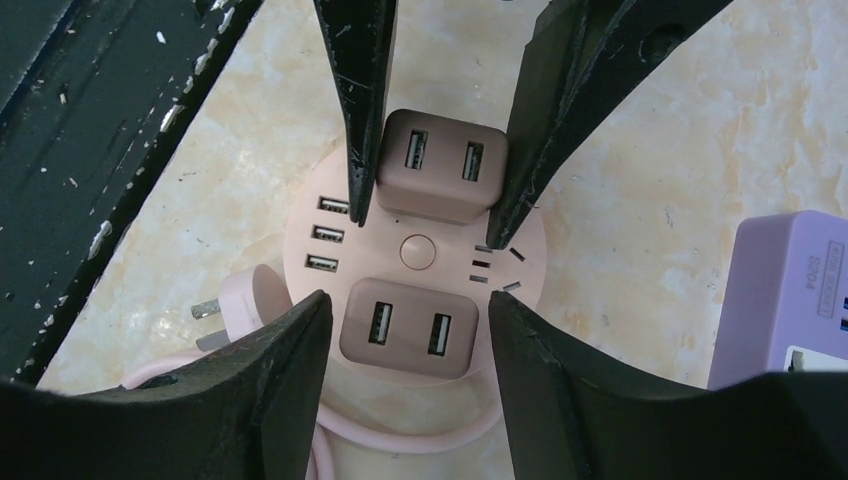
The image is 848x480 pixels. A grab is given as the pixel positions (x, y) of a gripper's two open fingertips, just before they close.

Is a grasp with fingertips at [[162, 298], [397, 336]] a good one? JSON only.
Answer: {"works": false, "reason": "finger_hits_object"}

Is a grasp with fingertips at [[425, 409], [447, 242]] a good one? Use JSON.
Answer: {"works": true}

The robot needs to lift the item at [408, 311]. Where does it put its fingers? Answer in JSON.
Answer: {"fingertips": [[322, 349], [489, 298]]}

